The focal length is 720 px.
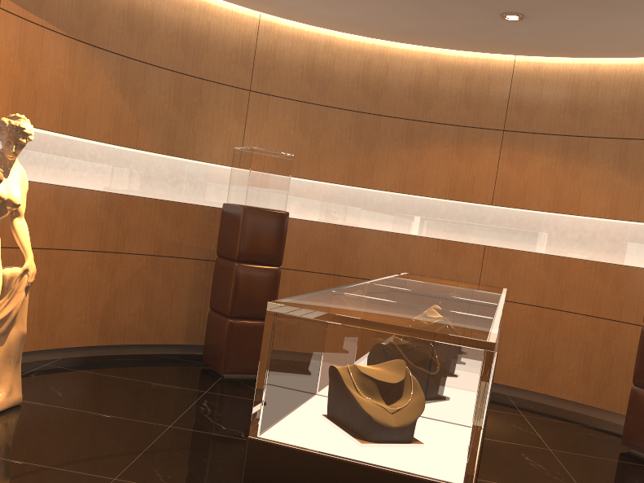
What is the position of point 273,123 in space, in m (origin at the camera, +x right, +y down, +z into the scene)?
(-0.48, -1.15, 7.10)

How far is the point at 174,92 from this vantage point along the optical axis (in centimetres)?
651

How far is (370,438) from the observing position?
1.86 m

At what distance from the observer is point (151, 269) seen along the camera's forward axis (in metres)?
6.56

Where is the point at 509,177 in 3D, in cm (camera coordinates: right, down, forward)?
(185, -63, 723)

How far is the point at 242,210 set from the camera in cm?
613

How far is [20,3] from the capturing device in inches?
203

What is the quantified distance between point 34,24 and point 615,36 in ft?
15.1

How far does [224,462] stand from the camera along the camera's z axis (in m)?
4.12

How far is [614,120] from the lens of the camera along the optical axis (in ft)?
22.4

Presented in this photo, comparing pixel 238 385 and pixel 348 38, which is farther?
pixel 348 38

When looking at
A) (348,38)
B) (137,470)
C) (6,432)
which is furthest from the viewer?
(348,38)

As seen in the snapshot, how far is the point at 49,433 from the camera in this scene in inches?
164

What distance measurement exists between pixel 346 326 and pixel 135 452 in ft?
8.70

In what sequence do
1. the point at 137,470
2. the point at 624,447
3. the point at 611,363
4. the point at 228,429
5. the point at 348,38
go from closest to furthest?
the point at 137,470 < the point at 228,429 < the point at 624,447 < the point at 611,363 < the point at 348,38

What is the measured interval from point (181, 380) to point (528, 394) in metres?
3.46

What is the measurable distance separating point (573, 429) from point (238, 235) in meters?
3.31

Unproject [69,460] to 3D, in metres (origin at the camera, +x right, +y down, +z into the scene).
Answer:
(-1.35, 1.17, 3.79)

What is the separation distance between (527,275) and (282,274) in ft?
7.93

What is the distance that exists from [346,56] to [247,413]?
3.81 meters

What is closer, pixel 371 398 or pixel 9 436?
pixel 371 398

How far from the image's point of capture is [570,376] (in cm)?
690

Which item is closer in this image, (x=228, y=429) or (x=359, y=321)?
(x=359, y=321)
